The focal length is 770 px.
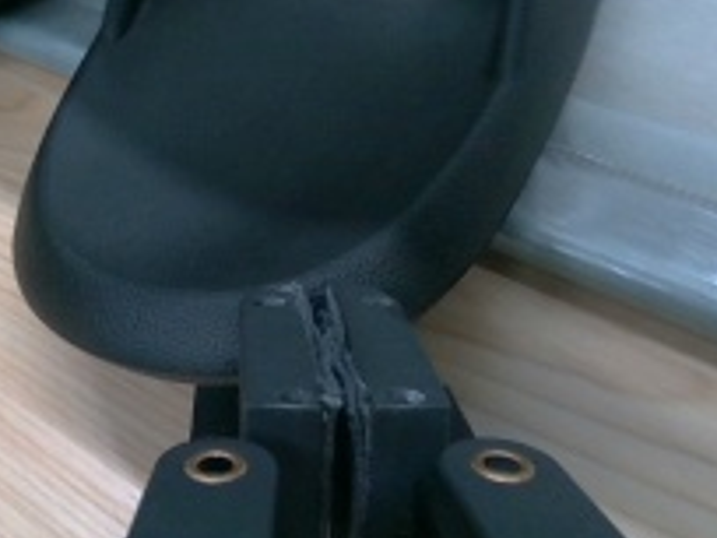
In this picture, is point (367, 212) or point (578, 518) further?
point (367, 212)

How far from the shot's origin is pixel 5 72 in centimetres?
21.2

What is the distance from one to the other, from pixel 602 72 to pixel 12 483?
0.155 metres

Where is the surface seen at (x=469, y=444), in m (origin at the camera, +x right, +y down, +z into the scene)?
(0.011, 0.017, 0.077)

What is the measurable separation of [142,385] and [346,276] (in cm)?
6.4

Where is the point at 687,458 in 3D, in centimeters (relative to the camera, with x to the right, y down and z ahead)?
(5.4, 3.2, 13.5)

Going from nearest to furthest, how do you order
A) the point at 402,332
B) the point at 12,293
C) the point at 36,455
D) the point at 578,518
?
the point at 578,518 < the point at 402,332 < the point at 36,455 < the point at 12,293

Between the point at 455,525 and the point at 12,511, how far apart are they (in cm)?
10.1

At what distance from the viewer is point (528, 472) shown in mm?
73

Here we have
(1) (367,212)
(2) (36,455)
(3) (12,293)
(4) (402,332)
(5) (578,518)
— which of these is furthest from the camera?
(3) (12,293)

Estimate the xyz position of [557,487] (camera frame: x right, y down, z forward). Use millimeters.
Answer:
(18, 20, 71)

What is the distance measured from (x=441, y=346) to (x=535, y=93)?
49 millimetres

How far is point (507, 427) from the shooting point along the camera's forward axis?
0.140 meters

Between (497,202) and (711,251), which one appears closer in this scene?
(497,202)

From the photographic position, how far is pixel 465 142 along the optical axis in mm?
123

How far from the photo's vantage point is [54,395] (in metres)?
0.149

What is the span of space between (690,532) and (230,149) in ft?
0.334

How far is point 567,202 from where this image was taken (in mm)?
161

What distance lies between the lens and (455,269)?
0.114 m

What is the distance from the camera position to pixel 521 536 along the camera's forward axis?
0.064 m

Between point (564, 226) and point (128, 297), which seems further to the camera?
point (564, 226)

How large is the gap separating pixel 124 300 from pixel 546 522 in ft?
0.218

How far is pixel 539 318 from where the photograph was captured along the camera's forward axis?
15.3 cm
